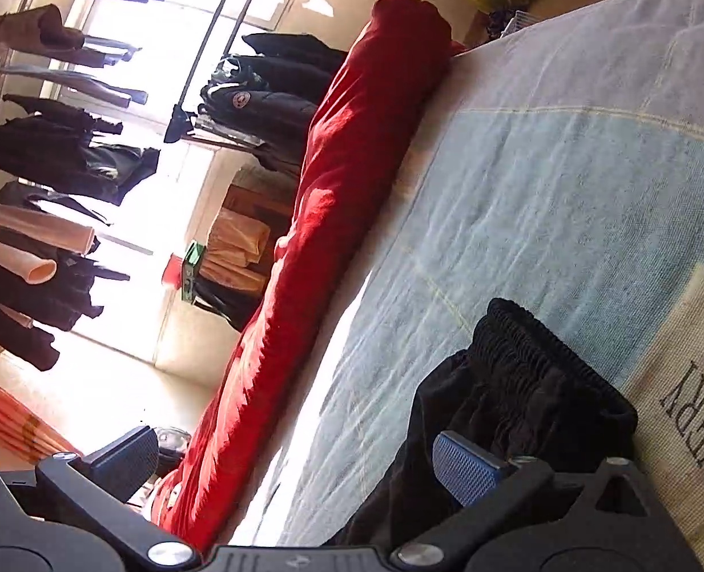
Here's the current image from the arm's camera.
> Estimate how far from the lens the spot at (344, 142) is. Measure in cm.
68.7 centimetres
> The spot at (478, 534) — depth in cm?
6.1 centimetres
> What's the range from the camera to the spot at (73, 268) in cm?
196.3 centimetres
